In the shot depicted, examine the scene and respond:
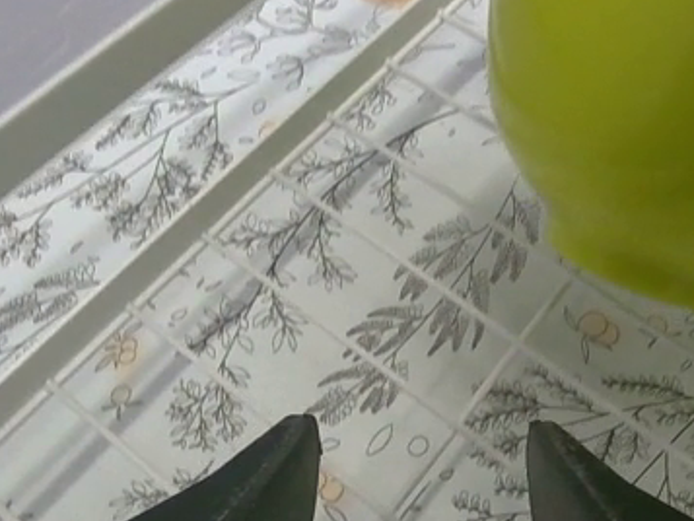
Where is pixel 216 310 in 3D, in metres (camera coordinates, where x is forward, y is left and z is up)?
(0.247, 0.041, -0.016)

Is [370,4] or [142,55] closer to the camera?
[142,55]

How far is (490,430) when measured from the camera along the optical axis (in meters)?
0.22

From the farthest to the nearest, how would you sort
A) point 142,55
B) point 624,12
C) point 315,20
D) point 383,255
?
point 315,20 → point 383,255 → point 142,55 → point 624,12

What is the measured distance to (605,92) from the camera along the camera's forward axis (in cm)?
13.0

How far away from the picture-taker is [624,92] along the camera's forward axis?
0.13 m

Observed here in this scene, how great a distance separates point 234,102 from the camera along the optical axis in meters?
0.29

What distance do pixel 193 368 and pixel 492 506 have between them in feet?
0.33

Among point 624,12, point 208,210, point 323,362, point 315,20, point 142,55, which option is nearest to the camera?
point 624,12

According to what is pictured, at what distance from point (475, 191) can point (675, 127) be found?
0.466 feet

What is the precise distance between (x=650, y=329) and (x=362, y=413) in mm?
96

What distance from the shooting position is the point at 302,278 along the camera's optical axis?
0.825 feet

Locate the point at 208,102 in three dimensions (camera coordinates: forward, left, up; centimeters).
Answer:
(29.5, 5.0, 5.7)

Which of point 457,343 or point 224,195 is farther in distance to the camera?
point 457,343

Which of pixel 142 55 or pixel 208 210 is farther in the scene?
pixel 208 210

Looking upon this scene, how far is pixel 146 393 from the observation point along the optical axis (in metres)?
0.23

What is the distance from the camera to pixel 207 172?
0.28 metres

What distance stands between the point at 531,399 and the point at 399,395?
0.132ft

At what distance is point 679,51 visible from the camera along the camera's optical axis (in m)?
0.12

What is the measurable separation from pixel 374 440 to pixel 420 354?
1.23 inches

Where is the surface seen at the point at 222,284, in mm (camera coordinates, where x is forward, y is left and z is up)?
(252, 39, -8)

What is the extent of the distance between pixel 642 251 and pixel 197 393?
0.14 metres

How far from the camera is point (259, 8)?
12.63 inches
